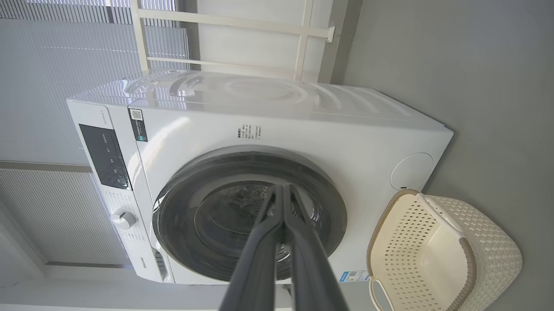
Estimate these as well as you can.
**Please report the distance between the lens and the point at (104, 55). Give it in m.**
1.104m

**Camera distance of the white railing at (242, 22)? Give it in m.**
0.965m

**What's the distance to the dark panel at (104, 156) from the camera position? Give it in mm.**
427mm

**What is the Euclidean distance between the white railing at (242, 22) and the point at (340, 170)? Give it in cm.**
87.5cm

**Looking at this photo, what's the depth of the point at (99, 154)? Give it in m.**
0.426m

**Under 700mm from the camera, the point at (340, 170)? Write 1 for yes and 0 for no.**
1

